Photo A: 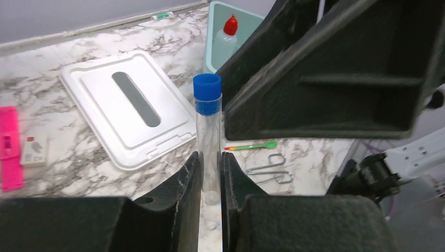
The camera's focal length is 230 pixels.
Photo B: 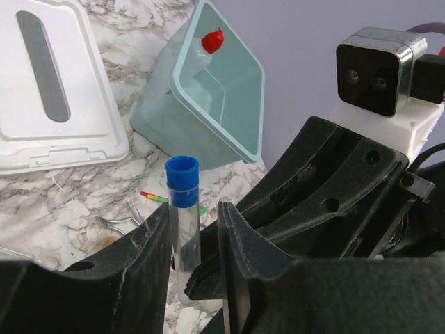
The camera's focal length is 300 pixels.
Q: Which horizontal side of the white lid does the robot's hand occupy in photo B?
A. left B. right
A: B.
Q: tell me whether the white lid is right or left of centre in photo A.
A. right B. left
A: B.
